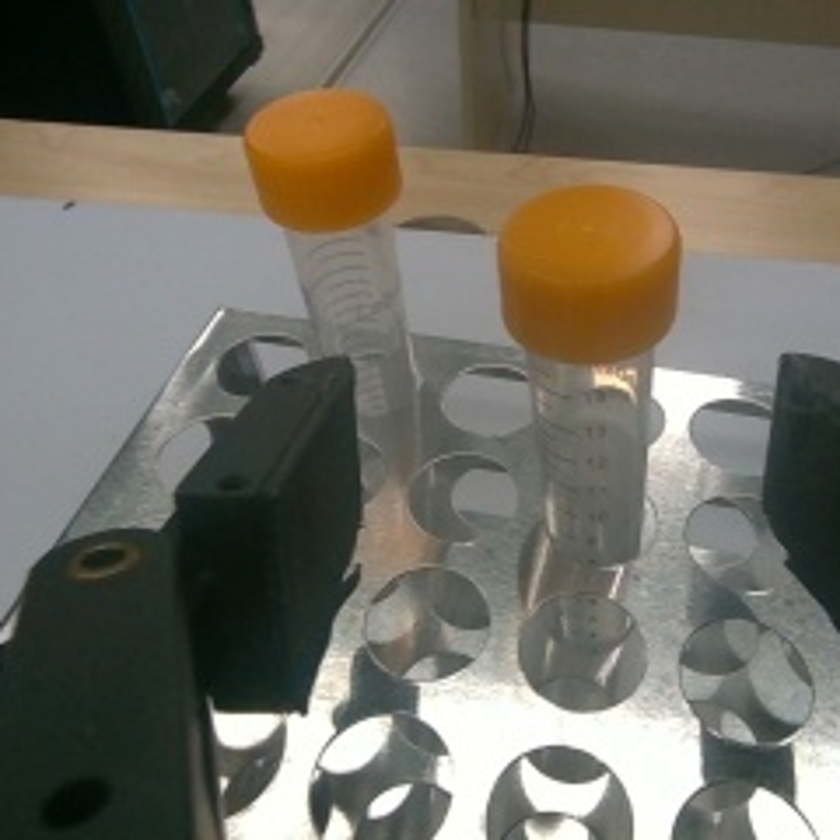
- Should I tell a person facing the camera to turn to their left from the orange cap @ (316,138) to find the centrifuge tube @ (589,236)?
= yes
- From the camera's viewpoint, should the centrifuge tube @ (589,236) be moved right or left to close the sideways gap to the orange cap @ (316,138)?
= left
